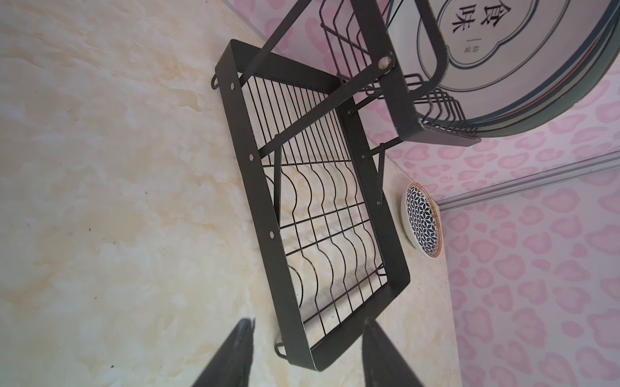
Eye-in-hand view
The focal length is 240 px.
Along the optical axis, what's the offset from the spot at (110, 189) to the spot at (257, 239)?
=> about 9.6 centimetres
Range to the black-white geometric plate located at (421, 220)?
=> about 69.2 centimetres
Please give distance of the spot at (215, 197) from the spot at (257, 239).
=> about 8.0 centimetres
how far apart the black-white geometric plate located at (421, 220) and the spot at (191, 170)
=> about 62.3 centimetres
Estimate depth: the spot at (548, 160).
=> about 68.5 centimetres
how about the spot at (191, 170), is it farther than 20 centimetres from the camera
Yes or no?
=> yes
From the camera's point of view, how much farther is the spot at (385, 174) than the spot at (215, 197)?
=> about 35.0 centimetres
